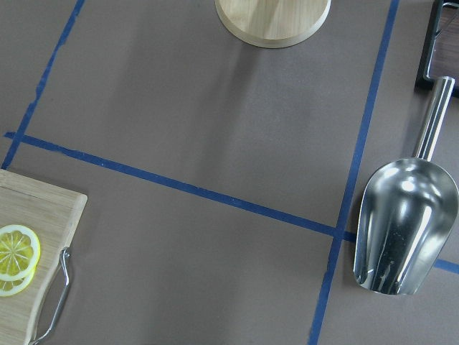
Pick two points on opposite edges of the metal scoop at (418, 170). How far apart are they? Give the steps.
True size: about 23.9 cm
Endpoints: (388, 293), (442, 77)
Size in pixels = sqrt((442 - 388)^2 + (293 - 77)^2) = 223 px
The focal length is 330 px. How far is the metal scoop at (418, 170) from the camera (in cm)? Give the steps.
Depth = focal length * true size / size in pixels = 330 * 23.9 / 223 = 35.4 cm
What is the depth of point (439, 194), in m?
0.336
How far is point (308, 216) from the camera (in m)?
0.377
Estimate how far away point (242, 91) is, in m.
0.410
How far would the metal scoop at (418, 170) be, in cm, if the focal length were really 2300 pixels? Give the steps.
Depth = focal length * true size / size in pixels = 2300 * 23.9 / 223 = 246.5 cm
